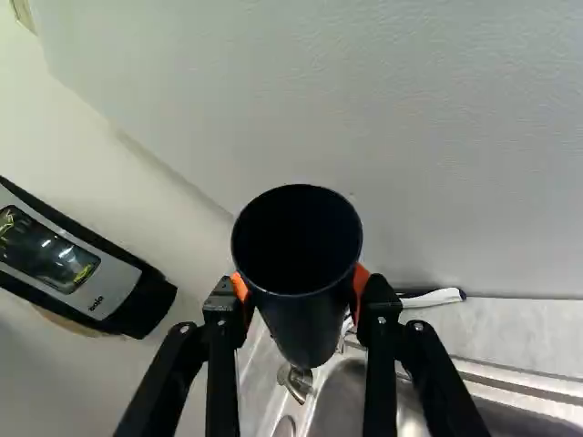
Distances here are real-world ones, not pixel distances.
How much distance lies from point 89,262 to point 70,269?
0.067 ft

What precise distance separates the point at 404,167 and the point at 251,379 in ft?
1.651

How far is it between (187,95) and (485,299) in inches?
18.81

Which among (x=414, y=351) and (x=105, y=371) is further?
(x=105, y=371)

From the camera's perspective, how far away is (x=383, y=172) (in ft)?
0.731

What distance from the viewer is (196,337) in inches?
4.69

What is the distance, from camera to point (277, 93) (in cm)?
20.0

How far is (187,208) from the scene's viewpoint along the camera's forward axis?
457 mm

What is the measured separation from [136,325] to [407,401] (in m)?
0.407

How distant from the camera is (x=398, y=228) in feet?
0.924

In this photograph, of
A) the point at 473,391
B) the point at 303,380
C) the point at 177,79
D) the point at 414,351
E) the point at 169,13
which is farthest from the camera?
the point at 303,380

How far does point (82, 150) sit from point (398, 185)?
50.1 centimetres

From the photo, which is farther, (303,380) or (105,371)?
(303,380)

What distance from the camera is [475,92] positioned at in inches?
5.60

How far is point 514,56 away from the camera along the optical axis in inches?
4.75

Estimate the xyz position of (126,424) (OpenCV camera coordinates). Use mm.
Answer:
(-64, 73, 77)

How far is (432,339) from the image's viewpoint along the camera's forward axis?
112 mm

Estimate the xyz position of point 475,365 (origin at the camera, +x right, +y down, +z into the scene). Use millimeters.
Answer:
(231, 182, 280)

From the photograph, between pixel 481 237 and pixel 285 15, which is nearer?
pixel 285 15

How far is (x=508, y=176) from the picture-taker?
0.576 ft

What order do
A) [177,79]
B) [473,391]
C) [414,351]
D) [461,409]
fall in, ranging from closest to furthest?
[461,409] → [414,351] → [177,79] → [473,391]

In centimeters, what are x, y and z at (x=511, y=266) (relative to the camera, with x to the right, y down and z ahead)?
(24.9, 4.6, 25.2)

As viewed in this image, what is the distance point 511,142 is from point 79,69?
19.44 inches
